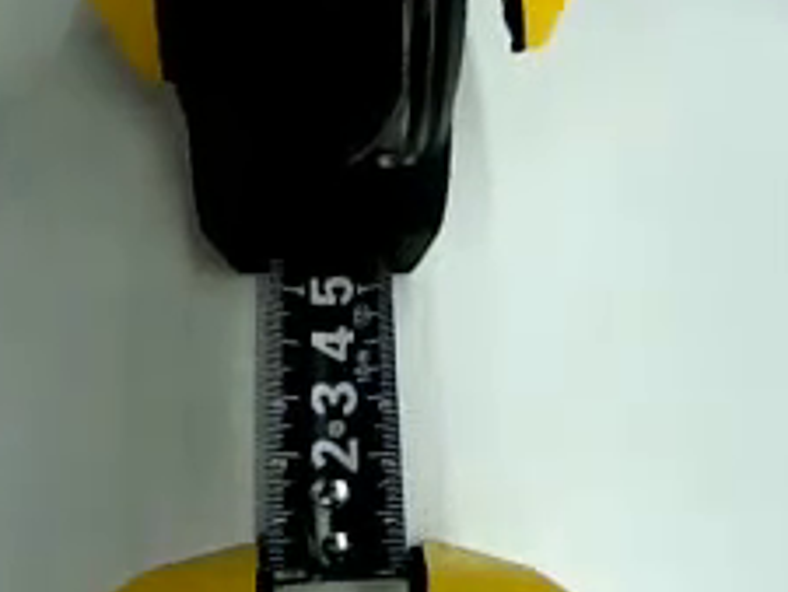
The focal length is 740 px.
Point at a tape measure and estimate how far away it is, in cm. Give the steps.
Position in the image: (334, 527)
Endpoints: (260, 425), (397, 425)
Size in the image = 397 - 260 = 137 px
Actual size ~ 2.3 cm
Depth = focal length * actual size / size in the image = 740 * 2.3 / 137 = 12.4 cm
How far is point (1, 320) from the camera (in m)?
0.145
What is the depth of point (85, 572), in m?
0.123
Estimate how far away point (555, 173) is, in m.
0.154
